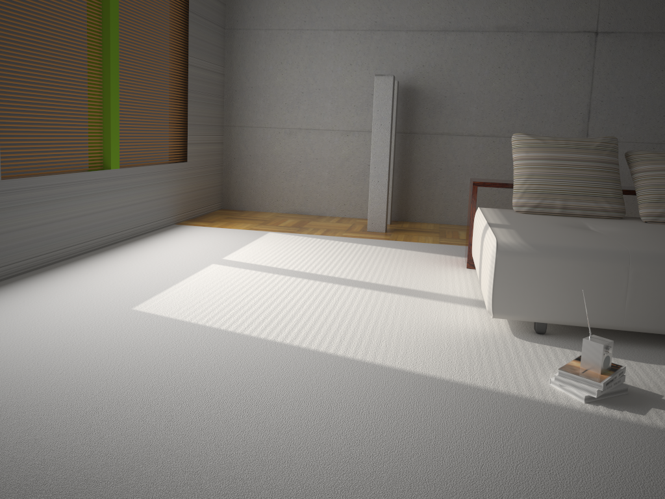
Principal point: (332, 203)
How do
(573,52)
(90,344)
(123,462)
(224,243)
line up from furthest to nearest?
(573,52) > (224,243) > (90,344) > (123,462)

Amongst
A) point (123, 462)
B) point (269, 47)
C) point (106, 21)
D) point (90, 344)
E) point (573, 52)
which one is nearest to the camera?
point (123, 462)

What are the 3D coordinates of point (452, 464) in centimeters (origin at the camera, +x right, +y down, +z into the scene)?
(39, 85, 187)

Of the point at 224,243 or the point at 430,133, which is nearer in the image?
the point at 224,243

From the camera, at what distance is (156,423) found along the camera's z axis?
2051 mm

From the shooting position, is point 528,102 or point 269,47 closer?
point 528,102

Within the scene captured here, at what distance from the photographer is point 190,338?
2.89 metres

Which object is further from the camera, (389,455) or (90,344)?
(90,344)

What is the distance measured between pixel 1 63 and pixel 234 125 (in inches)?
149

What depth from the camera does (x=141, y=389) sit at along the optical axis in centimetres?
231

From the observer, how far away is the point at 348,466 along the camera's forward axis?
1836 millimetres

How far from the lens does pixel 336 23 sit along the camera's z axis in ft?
23.1

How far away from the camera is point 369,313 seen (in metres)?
3.42

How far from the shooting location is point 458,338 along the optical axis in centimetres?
306

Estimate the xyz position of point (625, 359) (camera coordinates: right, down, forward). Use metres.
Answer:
(1.45, 0.77, 2.85)

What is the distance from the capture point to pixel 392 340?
299cm

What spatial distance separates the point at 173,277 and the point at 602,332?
9.09 ft

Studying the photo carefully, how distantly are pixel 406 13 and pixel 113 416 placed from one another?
19.4 feet

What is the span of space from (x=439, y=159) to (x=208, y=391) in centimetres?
518

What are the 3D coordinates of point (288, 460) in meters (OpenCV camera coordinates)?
(-0.14, 0.83, 1.85)

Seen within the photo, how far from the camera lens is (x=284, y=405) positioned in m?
2.23

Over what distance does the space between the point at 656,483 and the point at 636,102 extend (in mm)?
5669

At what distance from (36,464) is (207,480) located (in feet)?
1.78
